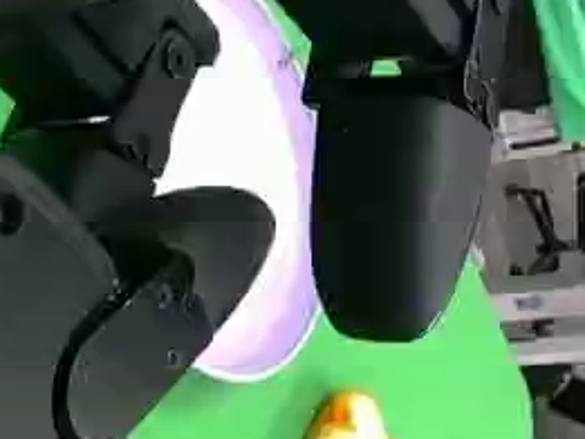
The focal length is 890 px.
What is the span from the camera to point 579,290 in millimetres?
1370

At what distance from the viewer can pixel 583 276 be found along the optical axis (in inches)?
54.27

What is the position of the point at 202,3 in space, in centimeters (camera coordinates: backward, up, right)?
(-41.9, 10.3, -4.2)

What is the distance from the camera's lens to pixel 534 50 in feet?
3.551

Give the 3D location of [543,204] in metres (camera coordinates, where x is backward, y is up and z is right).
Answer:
(-3.969, 0.068, 1.151)

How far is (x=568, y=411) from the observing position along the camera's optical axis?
3.426 m

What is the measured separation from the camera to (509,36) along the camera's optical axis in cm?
108.6

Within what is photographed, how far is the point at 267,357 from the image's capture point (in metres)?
0.407

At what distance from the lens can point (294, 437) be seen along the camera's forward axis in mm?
468

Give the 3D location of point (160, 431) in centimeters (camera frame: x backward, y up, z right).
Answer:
(-37.2, -8.5, -5.2)

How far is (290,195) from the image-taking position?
47.3 centimetres

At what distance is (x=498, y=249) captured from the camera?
11.402 feet
